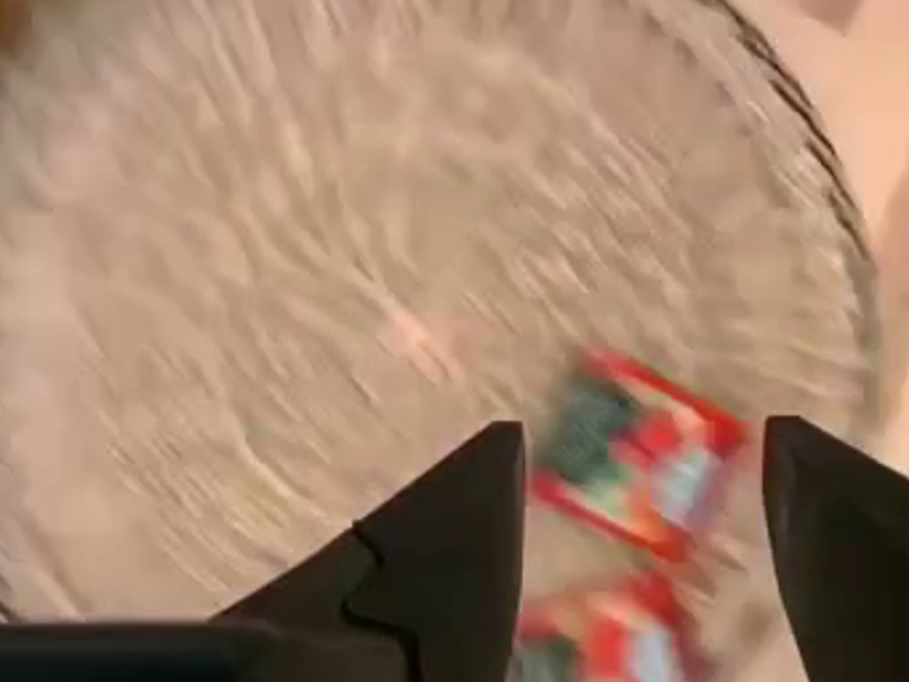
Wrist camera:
Input: Give me the depth of the red strawberry sachet at pixel [633, 462]. (in millimetres) Answer in JSON.
Output: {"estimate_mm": 348}
Input: Can I get the width of the red strawberry sachet at pixel [633, 462], in millimetres? Answer in JSON.
Output: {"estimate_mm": 73}
